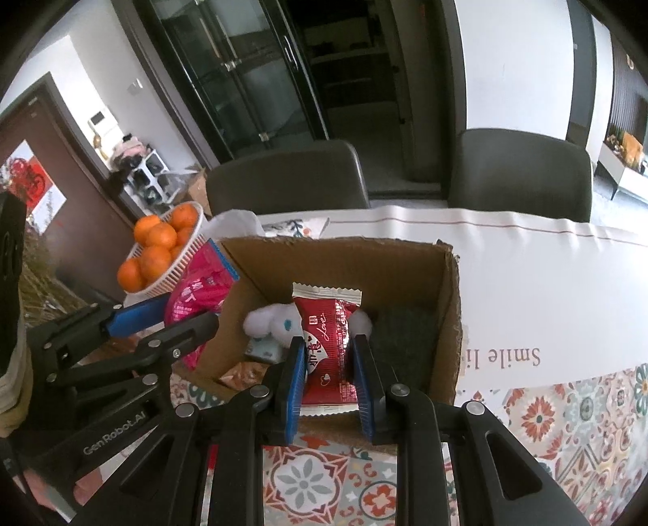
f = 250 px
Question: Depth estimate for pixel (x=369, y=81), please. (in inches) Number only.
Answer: 84.8

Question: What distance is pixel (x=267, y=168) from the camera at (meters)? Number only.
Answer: 0.455

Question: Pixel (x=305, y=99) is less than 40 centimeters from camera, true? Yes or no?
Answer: no

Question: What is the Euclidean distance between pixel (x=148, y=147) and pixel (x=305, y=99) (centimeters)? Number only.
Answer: 115.8

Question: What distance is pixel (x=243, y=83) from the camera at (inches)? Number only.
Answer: 39.2

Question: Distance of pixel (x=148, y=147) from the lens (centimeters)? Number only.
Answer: 122.9

